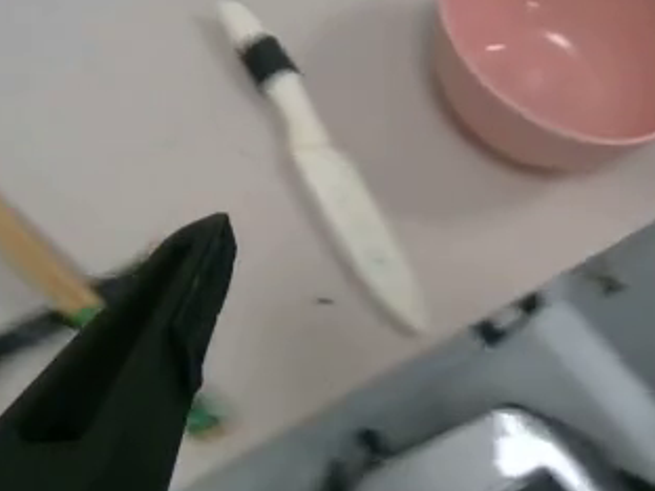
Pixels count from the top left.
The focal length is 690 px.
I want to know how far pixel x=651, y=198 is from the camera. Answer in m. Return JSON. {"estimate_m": 0.387}
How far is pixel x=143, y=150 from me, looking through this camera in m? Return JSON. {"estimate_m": 0.359}
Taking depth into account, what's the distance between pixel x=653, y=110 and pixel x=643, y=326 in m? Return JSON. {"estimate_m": 0.718}
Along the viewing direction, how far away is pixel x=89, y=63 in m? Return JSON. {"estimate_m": 0.377}
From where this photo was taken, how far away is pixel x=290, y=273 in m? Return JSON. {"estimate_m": 0.338}
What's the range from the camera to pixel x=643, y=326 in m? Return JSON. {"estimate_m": 0.973}
